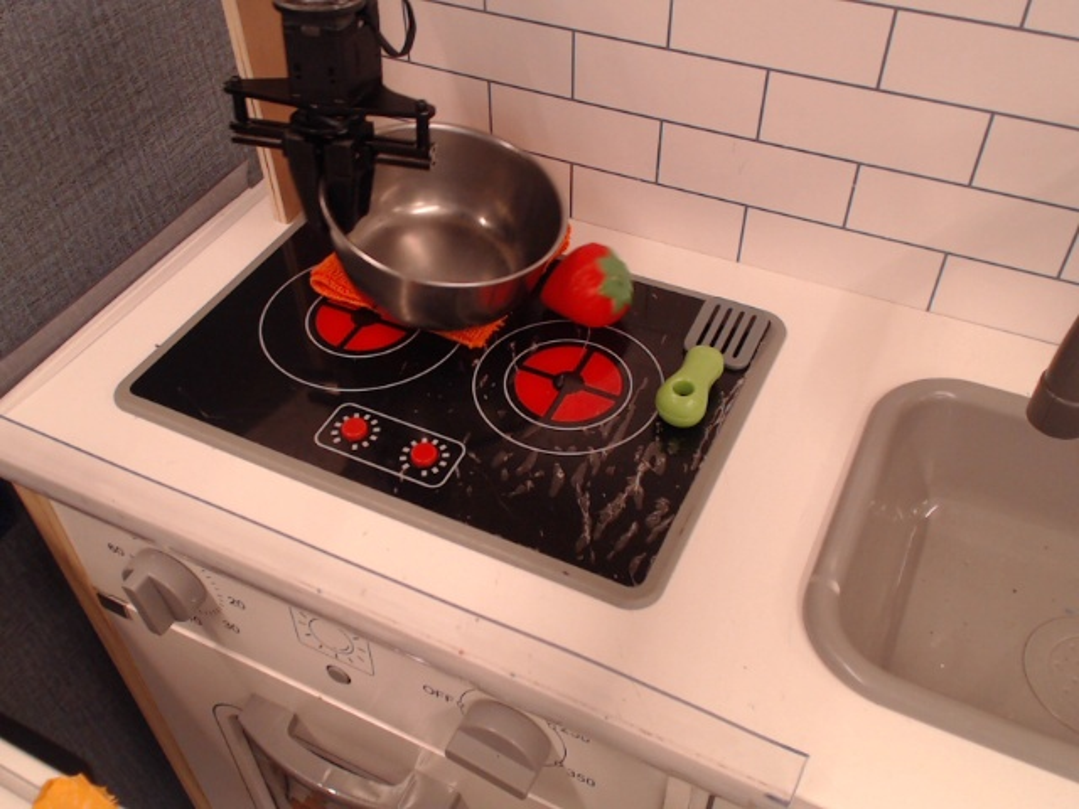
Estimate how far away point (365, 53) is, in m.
0.48
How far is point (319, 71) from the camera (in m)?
0.46
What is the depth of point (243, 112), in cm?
49.3
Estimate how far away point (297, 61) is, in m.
0.46
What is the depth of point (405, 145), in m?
0.48
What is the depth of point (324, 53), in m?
0.46
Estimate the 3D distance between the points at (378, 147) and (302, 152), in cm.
3.6
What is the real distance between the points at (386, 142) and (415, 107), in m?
0.02
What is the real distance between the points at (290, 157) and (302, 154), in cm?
0.7
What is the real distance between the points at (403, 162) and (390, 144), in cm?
1.0
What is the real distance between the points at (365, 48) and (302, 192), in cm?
7.5
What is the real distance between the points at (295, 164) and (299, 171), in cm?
0.4
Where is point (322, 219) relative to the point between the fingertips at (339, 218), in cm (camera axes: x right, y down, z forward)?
-0.7, 0.2, -0.5
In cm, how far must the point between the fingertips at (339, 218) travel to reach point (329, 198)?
1.1
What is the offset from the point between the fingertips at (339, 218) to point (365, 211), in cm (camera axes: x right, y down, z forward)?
1.2, -0.4, 0.3
